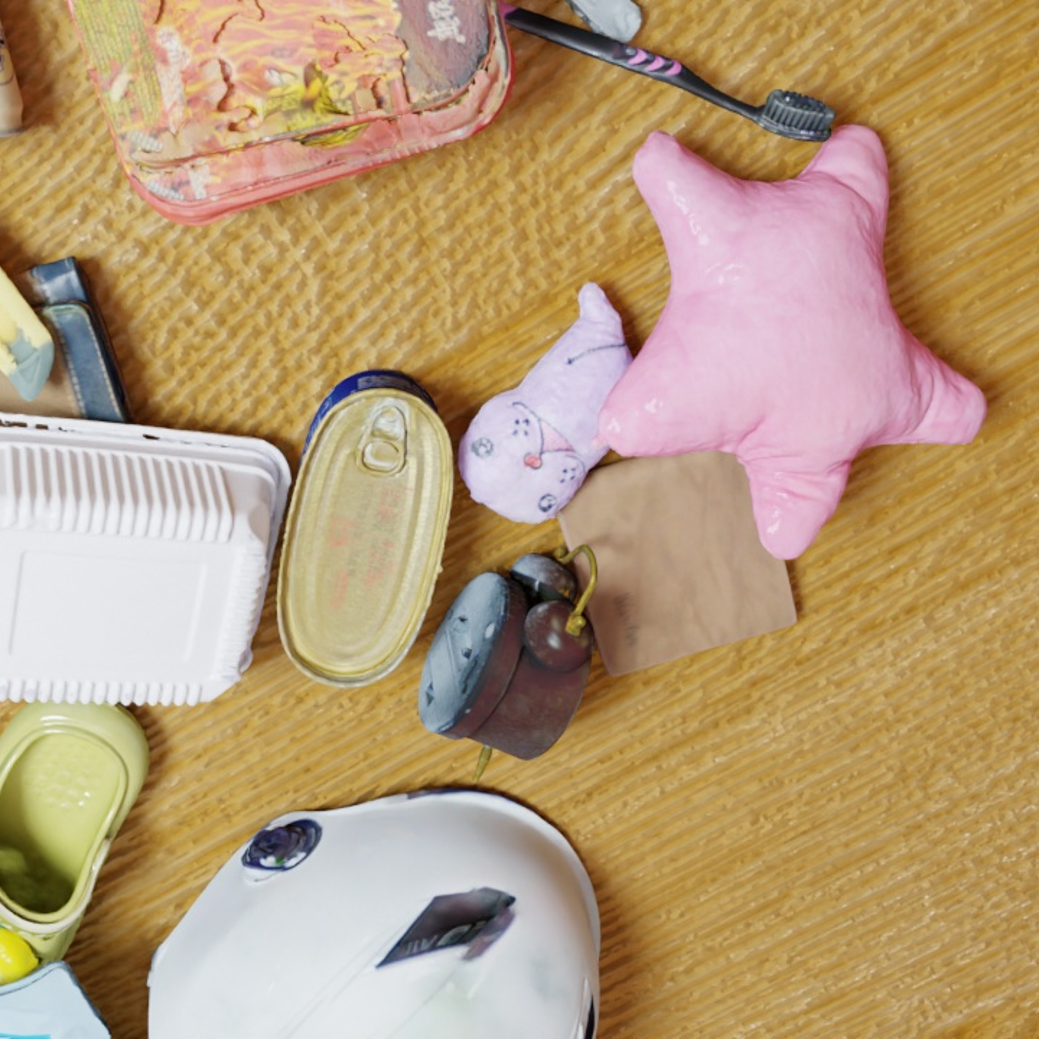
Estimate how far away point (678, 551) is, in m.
0.644
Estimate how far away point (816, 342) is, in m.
0.544
